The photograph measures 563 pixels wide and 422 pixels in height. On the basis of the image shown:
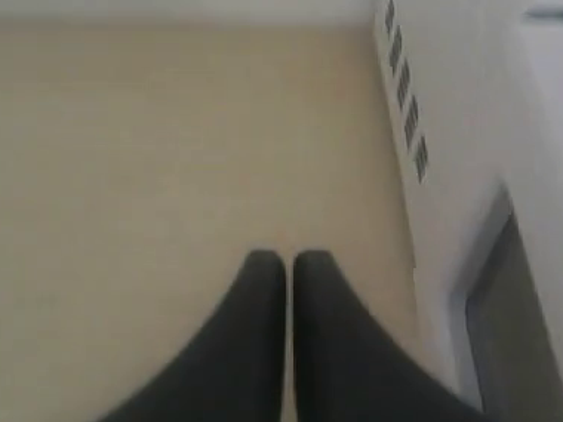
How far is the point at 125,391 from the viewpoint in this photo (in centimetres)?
46.8

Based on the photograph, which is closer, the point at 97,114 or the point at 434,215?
the point at 434,215

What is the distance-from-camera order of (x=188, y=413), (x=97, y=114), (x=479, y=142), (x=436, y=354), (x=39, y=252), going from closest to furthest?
(x=188, y=413) → (x=479, y=142) → (x=436, y=354) → (x=39, y=252) → (x=97, y=114)

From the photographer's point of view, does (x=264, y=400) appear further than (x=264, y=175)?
No

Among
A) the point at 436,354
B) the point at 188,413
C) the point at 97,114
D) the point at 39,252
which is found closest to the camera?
the point at 188,413

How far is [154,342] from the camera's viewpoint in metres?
0.488

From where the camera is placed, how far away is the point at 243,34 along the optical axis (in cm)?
67.0

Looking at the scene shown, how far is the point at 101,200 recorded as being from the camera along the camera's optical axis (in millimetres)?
552

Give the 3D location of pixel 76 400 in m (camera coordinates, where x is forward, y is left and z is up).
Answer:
(0.464, 0.125, -0.115)

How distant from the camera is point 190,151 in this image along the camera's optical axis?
584 millimetres

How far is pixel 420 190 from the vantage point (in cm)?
50.2

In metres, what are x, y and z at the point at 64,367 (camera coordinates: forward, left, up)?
(0.475, 0.136, -0.098)

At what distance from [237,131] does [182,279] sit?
14.4 centimetres

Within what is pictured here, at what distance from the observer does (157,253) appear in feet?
1.728

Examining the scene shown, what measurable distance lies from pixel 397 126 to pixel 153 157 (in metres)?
0.194

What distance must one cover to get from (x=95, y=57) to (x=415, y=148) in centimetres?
30.5

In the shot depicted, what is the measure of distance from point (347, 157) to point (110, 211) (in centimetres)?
19.0

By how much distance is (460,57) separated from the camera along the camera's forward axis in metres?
0.410

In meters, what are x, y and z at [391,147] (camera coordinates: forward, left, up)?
(0.597, -0.091, 0.052)

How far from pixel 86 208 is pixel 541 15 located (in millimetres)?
358

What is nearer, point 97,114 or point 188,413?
point 188,413

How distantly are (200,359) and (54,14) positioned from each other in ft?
2.099

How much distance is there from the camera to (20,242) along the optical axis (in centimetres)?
52.7
